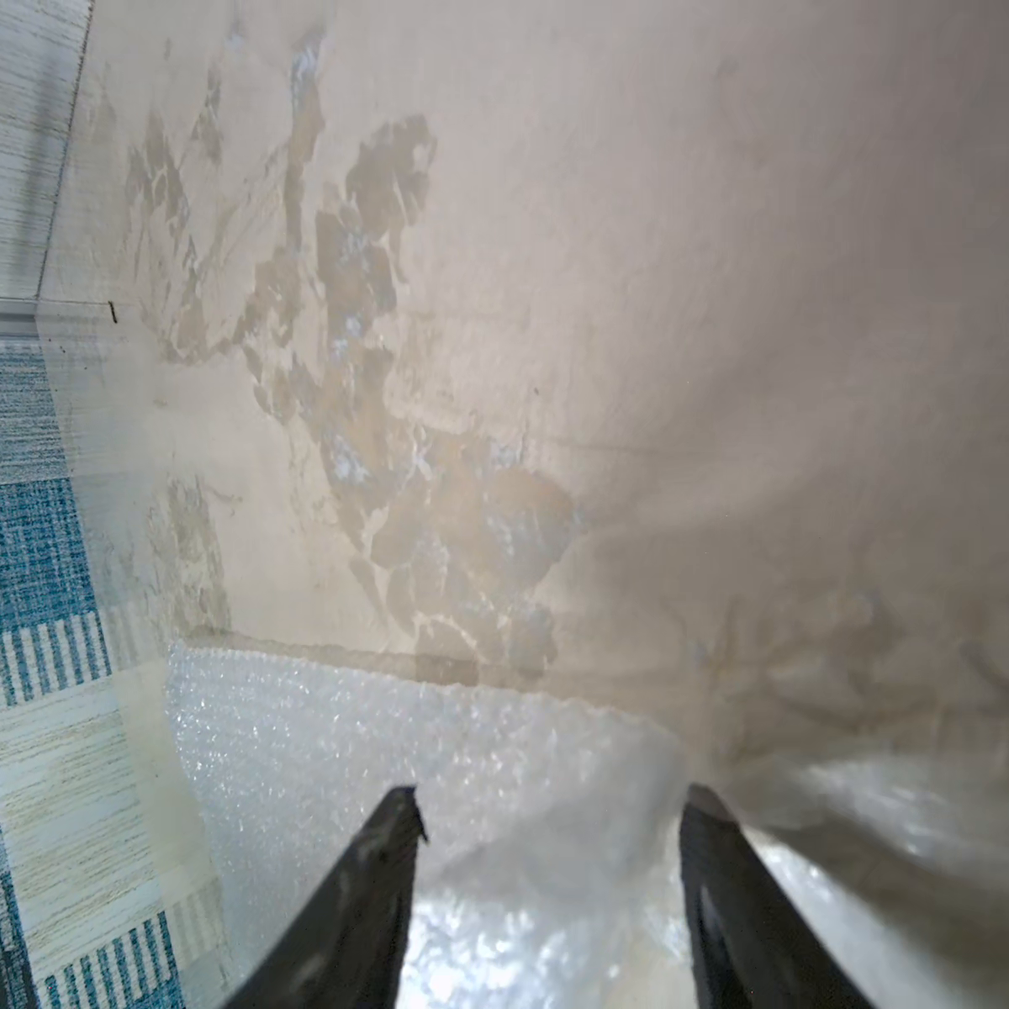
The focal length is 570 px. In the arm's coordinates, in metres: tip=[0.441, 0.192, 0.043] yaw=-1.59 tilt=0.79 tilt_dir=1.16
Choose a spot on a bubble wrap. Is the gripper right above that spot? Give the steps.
Bubble wrap: at (550, 783)
Going straight down, the gripper lands at: (633, 758)
Gap right in the picture ≈ -0.022 m
Gap up in the picture ≈ -0.014 m
Picture right, in the arm's axes = (cos(yaw), sin(yaw)) = (cos(-1.59), sin(-1.59)) = (-0.019, -1.000)
Picture up, in the arm's axes = (-sin(yaw), cos(yaw)) = (1.000, -0.019)
Move = gap right × picture right + gap up × picture up = -0.022 × (-0.019, -1.000) + (-0.014) × (1.000, -0.019) = (-0.014, 0.022) m
Goal = tip + move = (0.441, 0.192) + (-0.014, 0.022) = (0.427, 0.214) m
Length of the move = √((-0.014)² + 0.022²) = 0.026 m
Lined up (within 0.02 m)? 0.026 ≥ 0.02, so no
